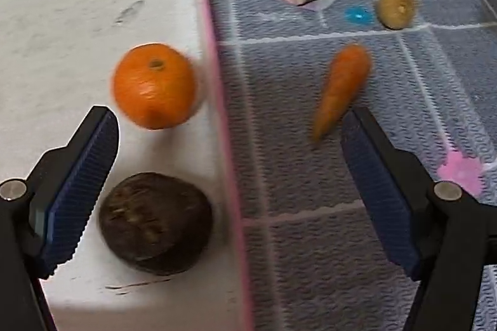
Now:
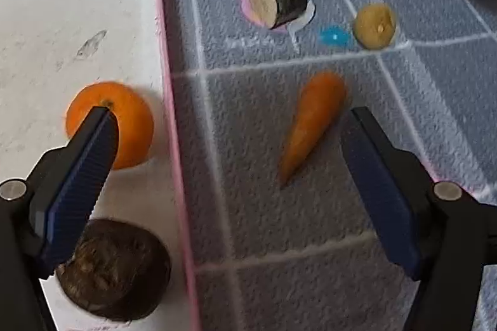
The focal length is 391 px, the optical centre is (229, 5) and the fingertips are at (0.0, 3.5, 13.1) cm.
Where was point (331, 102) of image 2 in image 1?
[358, 73]
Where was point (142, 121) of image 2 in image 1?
[181, 84]
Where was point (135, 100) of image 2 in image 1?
[176, 64]
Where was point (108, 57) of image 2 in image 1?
[147, 25]
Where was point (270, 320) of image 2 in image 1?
[302, 274]
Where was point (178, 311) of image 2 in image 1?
[219, 263]
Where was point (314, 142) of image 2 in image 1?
[342, 109]
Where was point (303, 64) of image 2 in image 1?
[330, 39]
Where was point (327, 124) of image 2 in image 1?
[355, 93]
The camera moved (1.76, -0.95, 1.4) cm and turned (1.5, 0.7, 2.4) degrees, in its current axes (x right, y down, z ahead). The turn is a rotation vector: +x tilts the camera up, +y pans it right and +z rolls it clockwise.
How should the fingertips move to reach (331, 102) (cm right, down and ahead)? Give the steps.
Match in image 1: (358, 73)
Lens distortion: too large to triangulate
Depth by eye ≈ 17.7 cm
Right of the camera ≈ 4.8 cm
Down from the camera ≈ 4.6 cm
Offset = (right, down, depth) - fingertips = (4.8, 4.6, 17.7) - (0.0, 3.5, 13.1) = (4.8, 1.1, 4.6) cm
Would closing now pinch that exact spot? no
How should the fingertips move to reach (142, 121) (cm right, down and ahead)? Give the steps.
Match in image 1: (181, 84)
Lens distortion: too large to triangulate
Depth by eye ≈ 15.3 cm
Right of the camera ≈ -3.6 cm
Down from the camera ≈ 4.8 cm
Offset = (right, down, depth) - fingertips = (-3.6, 4.8, 15.3) - (0.0, 3.5, 13.1) = (-3.6, 1.3, 2.2) cm
Would closing now pinch that exact spot? no
